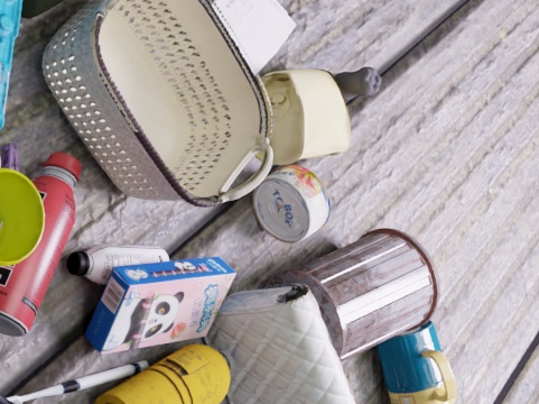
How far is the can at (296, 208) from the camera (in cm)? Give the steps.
Edges: (257, 221), (324, 185)
Actual span: about 8.9 cm
Span in pixels = sqrt((324 - 257)^2 + (221 - 185)^2) = 76 px
Focal length: about 1030 px
Depth = focal length * actual span / span in pixels = 1030 * 8.9 / 76 = 120.6 cm
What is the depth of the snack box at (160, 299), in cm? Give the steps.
Edges: (93, 312), (226, 295)
Actual span: about 13.9 cm
Span in pixels = sqrt((226 - 93)^2 + (312 - 295)^2) = 134 px
Depth = focal length * actual span / span in pixels = 1030 * 13.9 / 134 = 106.8 cm
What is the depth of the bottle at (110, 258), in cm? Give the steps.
Edges: (68, 272), (165, 250)
Actual span: about 10.1 cm
Span in pixels = sqrt((165 - 68)^2 + (272 - 250)^2) = 99 px
Depth = focal length * actual span / span in pixels = 1030 * 10.1 / 99 = 105.1 cm
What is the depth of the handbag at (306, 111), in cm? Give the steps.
Edges: (301, 69), (314, 158)
Actual span: about 10.9 cm
Span in pixels = sqrt((314 - 301)^2 + (158 - 69)^2) = 90 px
Depth = focal length * actual span / span in pixels = 1030 * 10.9 / 90 = 124.7 cm
